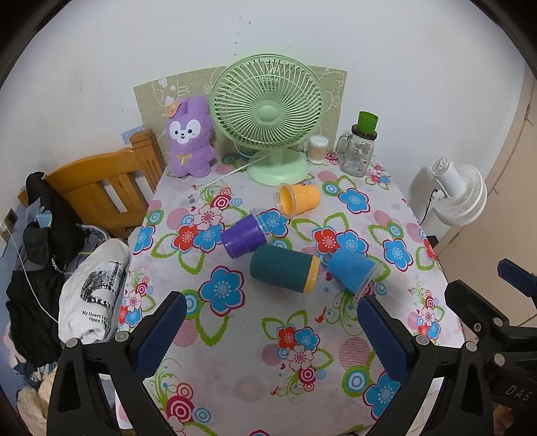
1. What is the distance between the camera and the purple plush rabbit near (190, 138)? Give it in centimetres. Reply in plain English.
The purple plush rabbit near (190, 138) appears at a camera distance of 46.7 centimetres.
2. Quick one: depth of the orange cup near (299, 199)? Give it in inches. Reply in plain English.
Relative to the camera, the orange cup near (299, 199) sits at a depth of 16.3 inches.
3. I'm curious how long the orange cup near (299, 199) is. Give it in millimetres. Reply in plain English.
Judging from the image, the orange cup near (299, 199) is about 97 millimetres long.
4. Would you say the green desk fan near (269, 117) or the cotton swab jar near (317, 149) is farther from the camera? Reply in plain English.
Of the green desk fan near (269, 117) and the cotton swab jar near (317, 149), the more distant from the viewpoint is the cotton swab jar.
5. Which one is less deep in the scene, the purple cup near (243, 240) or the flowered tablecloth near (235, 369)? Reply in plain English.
Between the flowered tablecloth near (235, 369) and the purple cup near (243, 240), the nearer to the camera turns out to be the flowered tablecloth.
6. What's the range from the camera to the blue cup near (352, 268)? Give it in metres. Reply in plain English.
The depth of the blue cup near (352, 268) is 0.318 metres.
